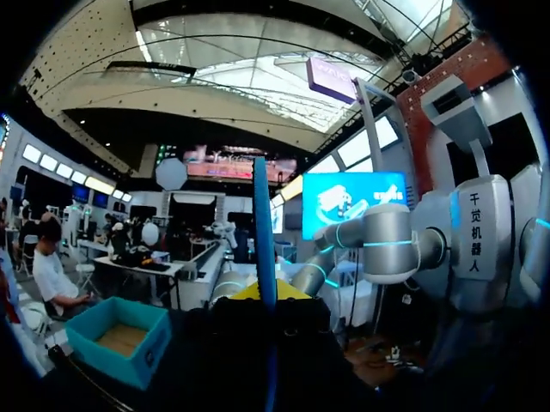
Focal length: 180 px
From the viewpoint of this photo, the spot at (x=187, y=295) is 216 centimetres away.
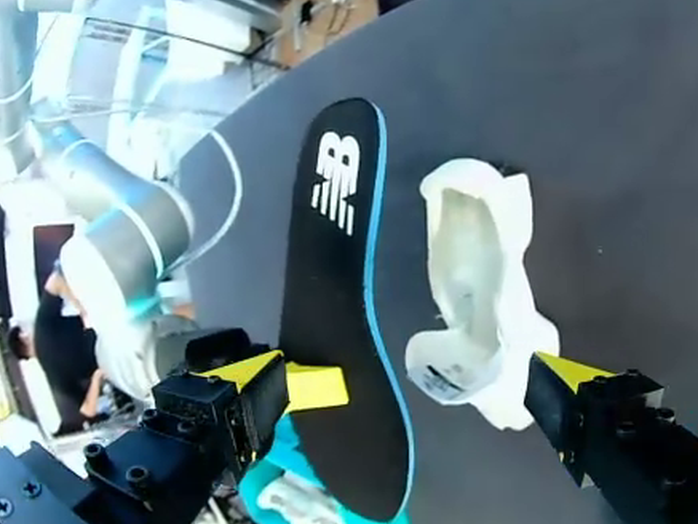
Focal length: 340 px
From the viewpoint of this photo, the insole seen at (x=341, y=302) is 17 centimetres away.
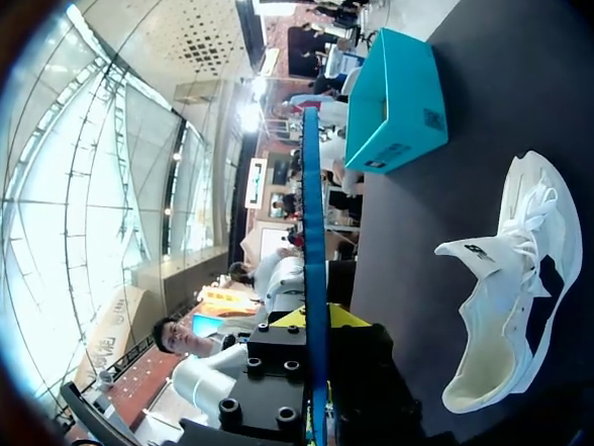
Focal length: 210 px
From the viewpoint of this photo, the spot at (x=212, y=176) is 618 centimetres away.
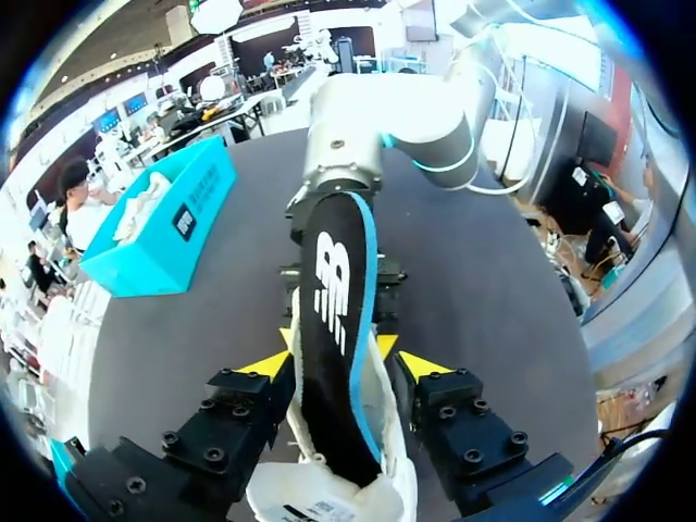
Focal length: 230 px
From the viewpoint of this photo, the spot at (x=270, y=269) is 34 centimetres away.
